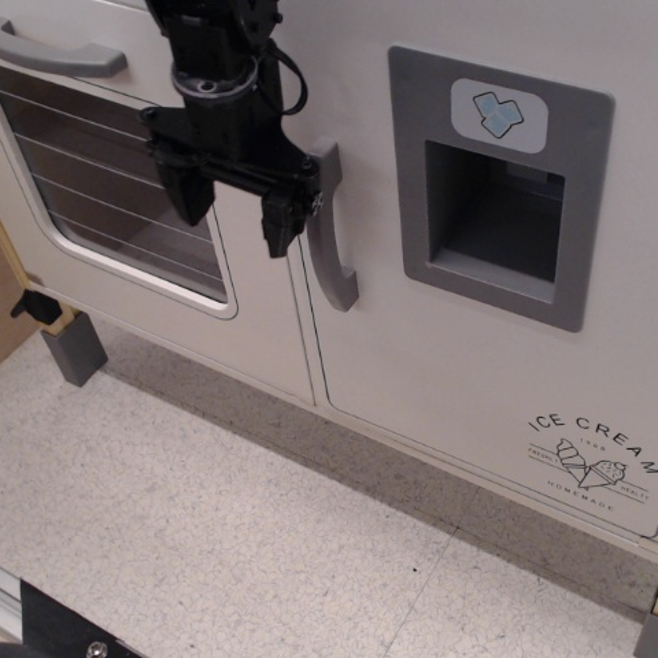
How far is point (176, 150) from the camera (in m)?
0.44
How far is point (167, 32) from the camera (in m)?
0.37
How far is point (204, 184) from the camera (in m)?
0.47
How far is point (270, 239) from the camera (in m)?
0.45
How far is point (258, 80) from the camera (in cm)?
39.1
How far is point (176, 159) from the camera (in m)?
0.44
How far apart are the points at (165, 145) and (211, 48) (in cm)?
9.3
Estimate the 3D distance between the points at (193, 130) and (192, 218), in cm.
7.7
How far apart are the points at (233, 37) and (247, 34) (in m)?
0.01
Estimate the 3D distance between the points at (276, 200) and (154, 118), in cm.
7.8
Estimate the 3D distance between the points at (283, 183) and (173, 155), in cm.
6.3
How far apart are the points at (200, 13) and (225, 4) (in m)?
0.01
